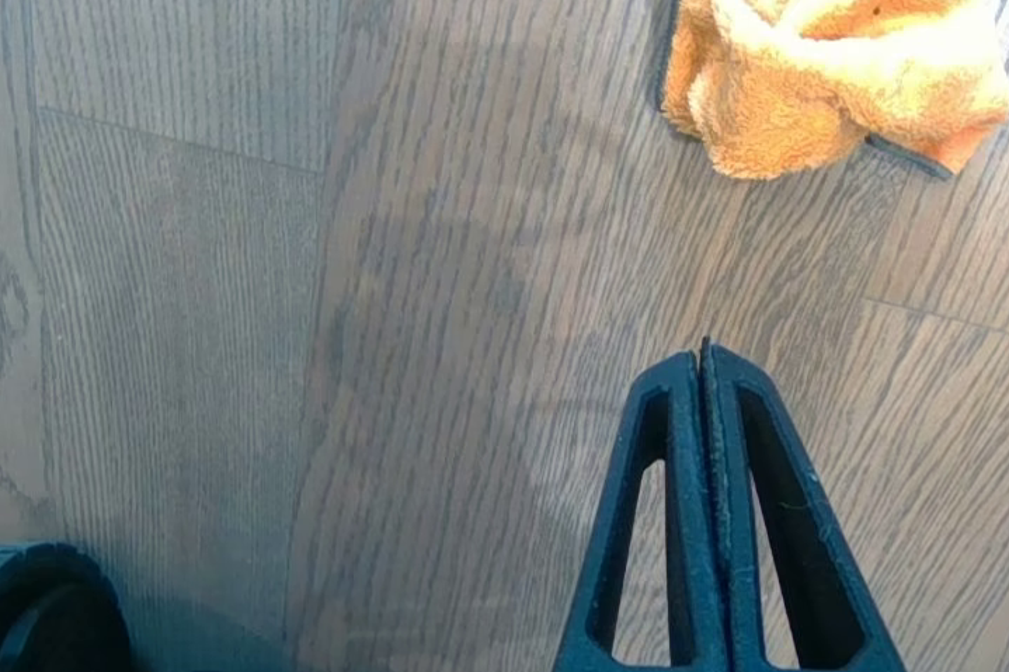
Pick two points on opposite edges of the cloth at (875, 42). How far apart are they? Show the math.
Physical size ~ 12.9 cm
Opposite edges: (672, 42), (998, 42)
Size in pixels = 998 - 672 = 326 px
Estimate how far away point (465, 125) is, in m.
0.391
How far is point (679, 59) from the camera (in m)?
0.353
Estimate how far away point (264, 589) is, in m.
0.502
